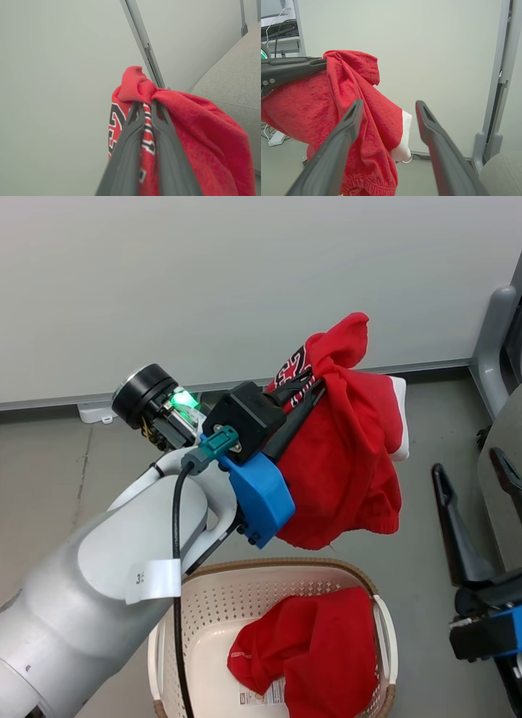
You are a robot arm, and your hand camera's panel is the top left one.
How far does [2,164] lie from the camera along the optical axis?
1.670 feet

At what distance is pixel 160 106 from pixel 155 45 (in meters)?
0.733

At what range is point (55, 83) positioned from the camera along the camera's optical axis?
55.1cm

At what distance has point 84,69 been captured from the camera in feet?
1.955

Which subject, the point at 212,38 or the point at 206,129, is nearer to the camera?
the point at 206,129

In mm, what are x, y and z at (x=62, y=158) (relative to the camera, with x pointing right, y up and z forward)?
(-237, -215, 606)

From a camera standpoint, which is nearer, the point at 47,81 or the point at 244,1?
the point at 47,81

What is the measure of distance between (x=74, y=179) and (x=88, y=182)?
0.064 m

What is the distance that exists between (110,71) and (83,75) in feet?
0.352

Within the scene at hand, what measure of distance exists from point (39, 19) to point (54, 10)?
54mm

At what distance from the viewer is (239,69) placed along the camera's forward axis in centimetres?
50.2

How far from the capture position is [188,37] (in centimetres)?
89.3

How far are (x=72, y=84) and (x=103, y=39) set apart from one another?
207mm

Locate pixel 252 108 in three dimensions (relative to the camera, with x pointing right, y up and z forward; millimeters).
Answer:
(324, -30, 387)

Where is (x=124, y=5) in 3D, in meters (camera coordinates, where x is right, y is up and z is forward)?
(-0.022, 0.380, 0.638)

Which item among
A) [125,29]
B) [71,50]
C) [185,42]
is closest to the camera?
[71,50]

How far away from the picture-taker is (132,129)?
0.075 m

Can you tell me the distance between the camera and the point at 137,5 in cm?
67.2

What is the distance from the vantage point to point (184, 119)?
0.297 ft

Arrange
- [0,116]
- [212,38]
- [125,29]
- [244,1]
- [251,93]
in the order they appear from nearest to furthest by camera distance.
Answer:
[251,93] → [0,116] → [125,29] → [212,38] → [244,1]

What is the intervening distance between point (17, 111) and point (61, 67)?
18.2 cm

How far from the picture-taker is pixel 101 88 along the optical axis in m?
0.644

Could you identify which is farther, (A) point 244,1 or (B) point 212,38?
(A) point 244,1
